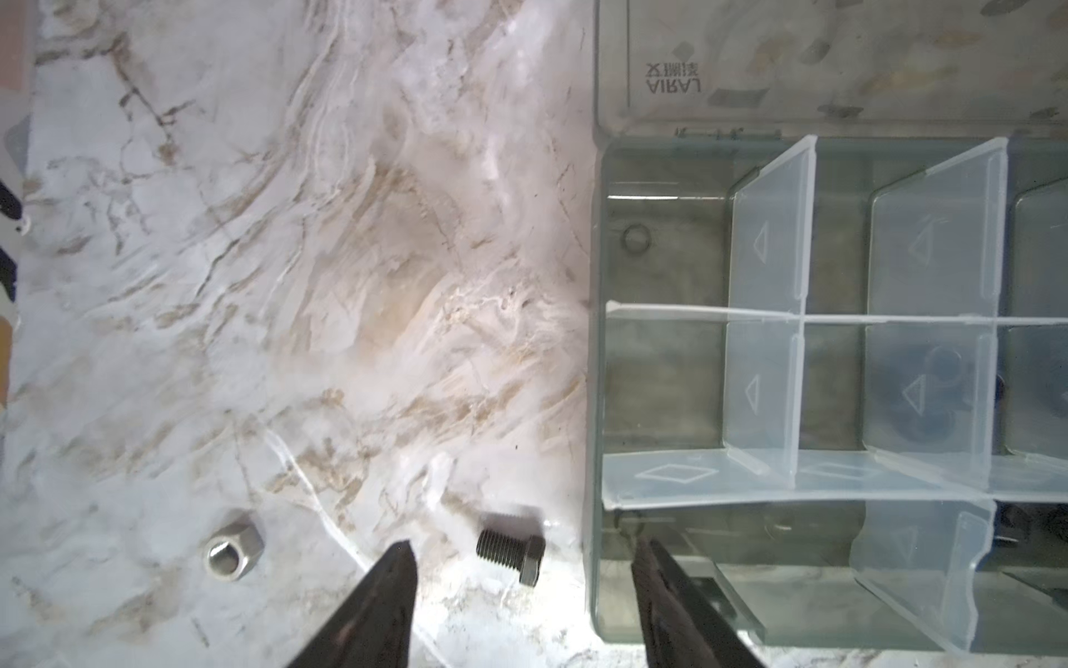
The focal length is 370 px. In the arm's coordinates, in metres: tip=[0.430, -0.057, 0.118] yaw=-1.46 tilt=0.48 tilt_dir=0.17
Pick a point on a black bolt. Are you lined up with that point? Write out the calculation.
Black bolt: pixel (512, 549)
Going straight down, the gripper lands at: (529, 454)
Offset right in the image ≈ -0.010 m
Offset up in the image ≈ -0.043 m
Image right, in the arm's axes = (cos(yaw), sin(yaw)) = (cos(-1.46), sin(-1.46)) = (0.111, -0.994)
Image up, in the arm's axes = (-sin(yaw), cos(yaw)) = (0.994, 0.111)
Move = offset right × image right + offset up × image up = -0.010 × (0.111, -0.994) + (-0.043) × (0.994, 0.111) = (-0.044, 0.005) m
New position = tip + move = (0.430, -0.057) + (-0.044, 0.005) = (0.386, -0.052) m
Distance to move = √((-0.044)² + 0.005²) = 0.044 m
Lined up (within 0.02 m)? 0.044 ≥ 0.02, so no
